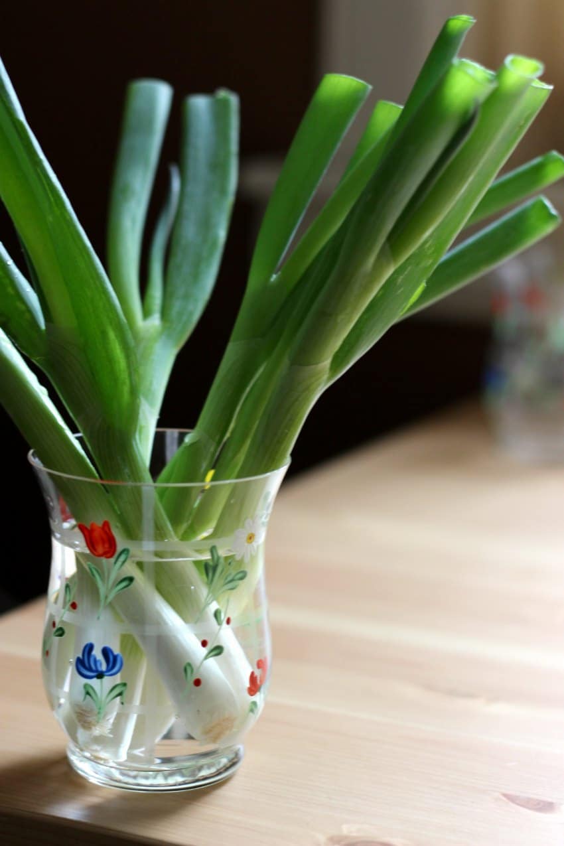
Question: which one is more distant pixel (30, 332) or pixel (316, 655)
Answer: pixel (316, 655)

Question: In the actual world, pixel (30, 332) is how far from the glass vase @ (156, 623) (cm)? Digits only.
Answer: 10.5

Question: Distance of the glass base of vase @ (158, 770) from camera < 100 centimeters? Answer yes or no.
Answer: yes

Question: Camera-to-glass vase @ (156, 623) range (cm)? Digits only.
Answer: 57.2

